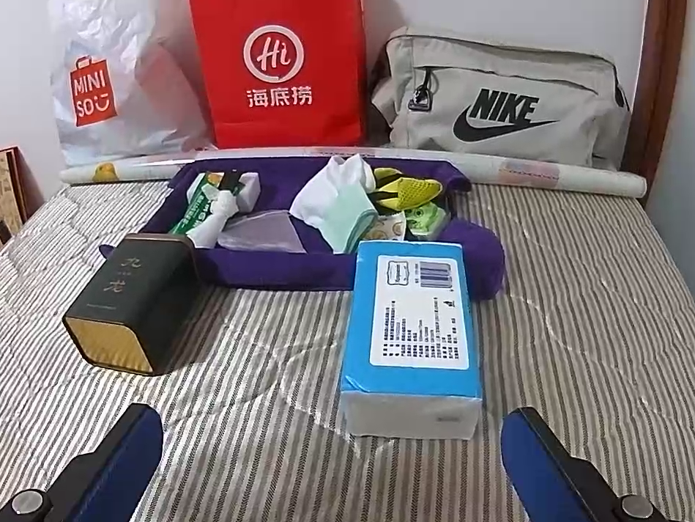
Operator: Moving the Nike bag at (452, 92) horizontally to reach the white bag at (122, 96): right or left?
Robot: Left
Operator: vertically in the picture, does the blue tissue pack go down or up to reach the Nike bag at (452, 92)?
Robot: Up
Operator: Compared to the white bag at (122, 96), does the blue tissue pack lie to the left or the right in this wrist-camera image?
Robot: Right
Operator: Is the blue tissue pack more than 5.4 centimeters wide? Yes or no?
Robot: Yes
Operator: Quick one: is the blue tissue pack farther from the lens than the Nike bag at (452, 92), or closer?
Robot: Closer
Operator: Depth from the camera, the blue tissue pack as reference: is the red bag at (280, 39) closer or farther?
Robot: Farther
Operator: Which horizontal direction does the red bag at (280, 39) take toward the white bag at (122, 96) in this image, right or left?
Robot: Left
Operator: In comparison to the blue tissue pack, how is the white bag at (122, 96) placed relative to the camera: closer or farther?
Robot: Farther
